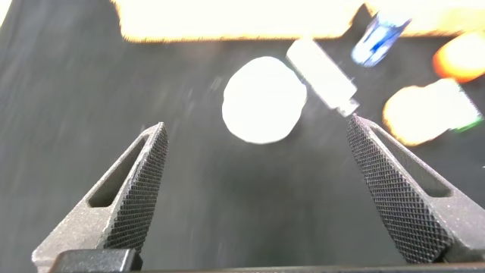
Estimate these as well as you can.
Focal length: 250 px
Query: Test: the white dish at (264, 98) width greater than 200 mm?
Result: no
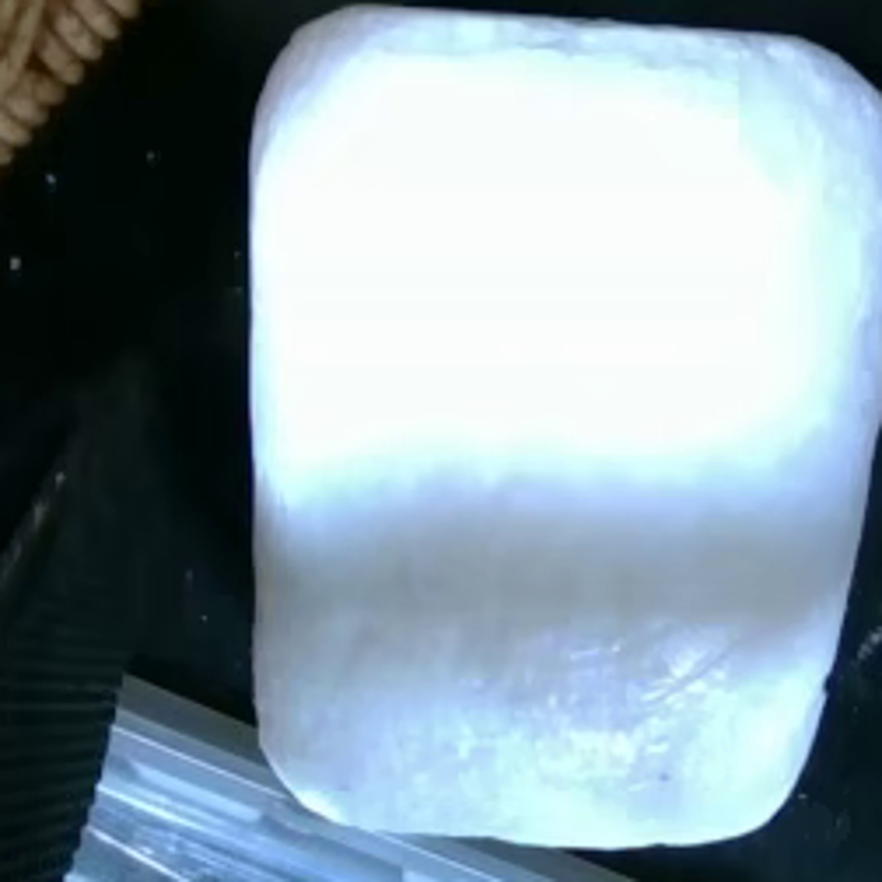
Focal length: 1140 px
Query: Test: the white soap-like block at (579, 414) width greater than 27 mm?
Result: yes
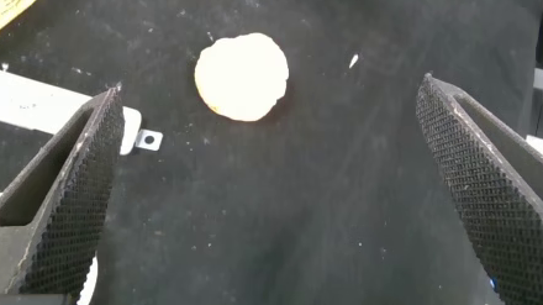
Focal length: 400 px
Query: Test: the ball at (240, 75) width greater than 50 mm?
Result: yes
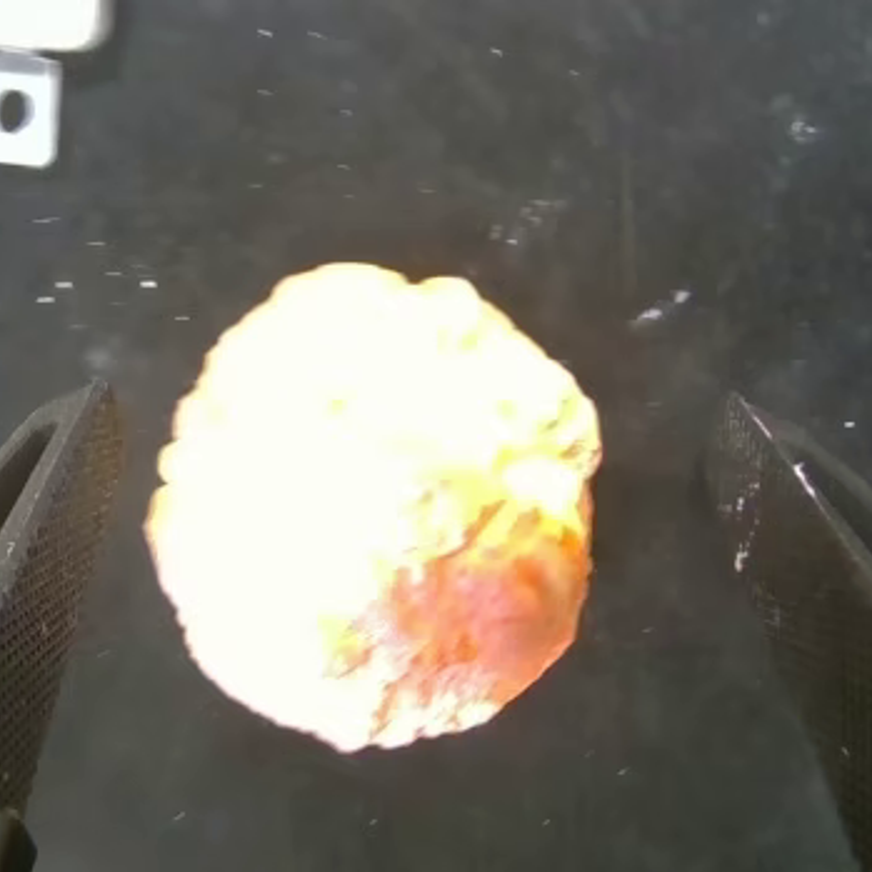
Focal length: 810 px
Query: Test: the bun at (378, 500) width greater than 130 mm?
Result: no
